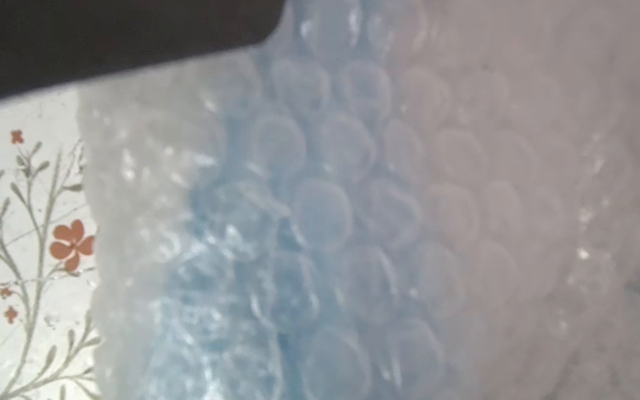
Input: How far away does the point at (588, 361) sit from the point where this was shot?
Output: Around 10.9 cm.
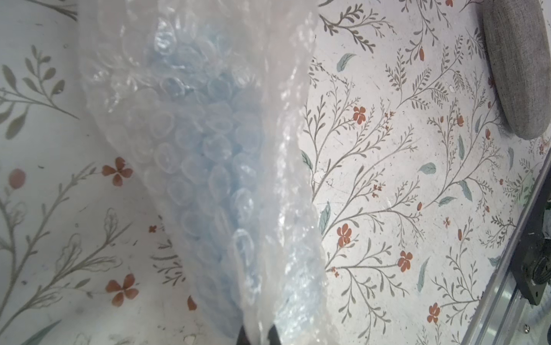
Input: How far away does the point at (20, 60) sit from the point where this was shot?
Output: Around 10.7 cm.
